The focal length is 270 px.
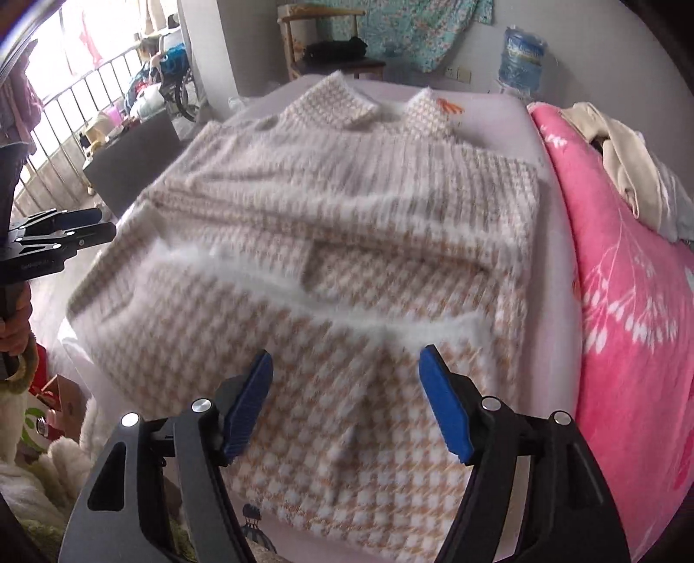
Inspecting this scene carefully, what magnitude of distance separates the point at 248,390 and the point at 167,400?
0.107m

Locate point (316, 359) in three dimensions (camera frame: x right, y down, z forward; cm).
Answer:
(-1.8, 3.9, 15.4)

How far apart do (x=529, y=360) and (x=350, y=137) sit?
269 millimetres

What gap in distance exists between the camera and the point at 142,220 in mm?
233

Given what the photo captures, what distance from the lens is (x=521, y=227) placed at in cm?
19.4

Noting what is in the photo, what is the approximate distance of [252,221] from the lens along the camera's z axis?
21.9cm

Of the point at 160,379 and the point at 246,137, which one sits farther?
the point at 246,137

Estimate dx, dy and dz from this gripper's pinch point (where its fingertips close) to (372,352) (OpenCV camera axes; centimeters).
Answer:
(1.4, -0.2, 2.6)

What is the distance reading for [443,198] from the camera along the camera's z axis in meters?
0.202

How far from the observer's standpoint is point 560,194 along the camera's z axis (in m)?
0.232

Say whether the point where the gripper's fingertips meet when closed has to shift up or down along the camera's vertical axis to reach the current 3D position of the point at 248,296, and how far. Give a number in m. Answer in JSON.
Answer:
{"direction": "up", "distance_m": 0.035}

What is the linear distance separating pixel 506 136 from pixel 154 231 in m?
0.491

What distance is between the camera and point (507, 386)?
0.452 ft

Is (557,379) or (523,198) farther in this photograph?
(523,198)

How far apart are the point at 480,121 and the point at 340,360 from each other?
446 millimetres

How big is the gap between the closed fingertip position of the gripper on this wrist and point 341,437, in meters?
0.044

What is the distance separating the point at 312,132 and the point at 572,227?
319 millimetres

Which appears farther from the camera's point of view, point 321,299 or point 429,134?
point 429,134

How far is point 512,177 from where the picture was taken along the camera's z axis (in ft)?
0.735

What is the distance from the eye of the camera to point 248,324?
0.507ft

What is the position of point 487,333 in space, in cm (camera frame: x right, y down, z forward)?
(8.8, 2.5, 15.3)

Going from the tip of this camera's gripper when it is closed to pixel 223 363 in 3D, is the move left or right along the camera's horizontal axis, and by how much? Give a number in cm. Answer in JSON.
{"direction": "left", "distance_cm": 7.6}

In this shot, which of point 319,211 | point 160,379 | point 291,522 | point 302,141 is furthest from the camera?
point 302,141

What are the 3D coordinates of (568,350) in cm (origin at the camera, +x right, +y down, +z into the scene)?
(16.8, 4.4, 15.1)

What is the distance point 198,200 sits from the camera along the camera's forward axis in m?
0.232

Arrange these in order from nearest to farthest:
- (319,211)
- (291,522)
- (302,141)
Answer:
1. (291,522)
2. (319,211)
3. (302,141)

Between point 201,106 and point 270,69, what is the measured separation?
1.667 ft
